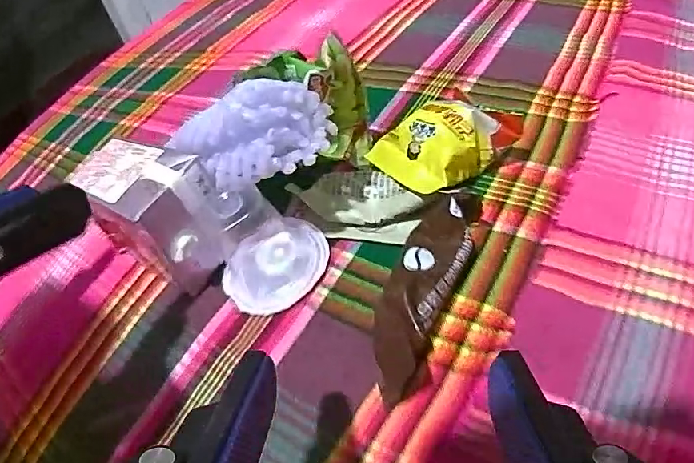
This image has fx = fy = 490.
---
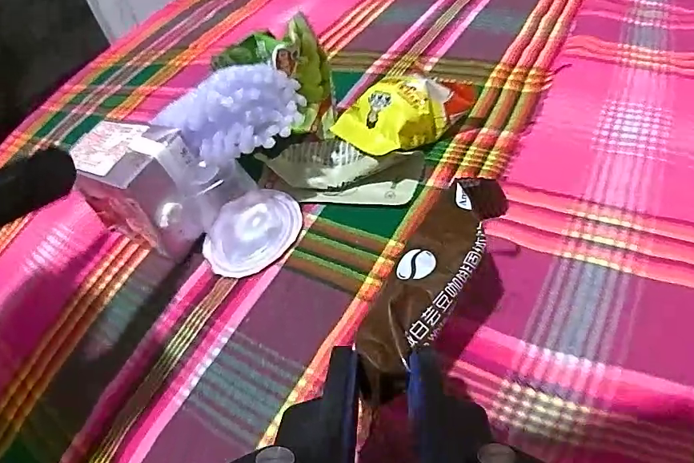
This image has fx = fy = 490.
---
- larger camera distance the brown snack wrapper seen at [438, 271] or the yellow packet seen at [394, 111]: the yellow packet
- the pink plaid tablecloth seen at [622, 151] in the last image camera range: 19.6 cm
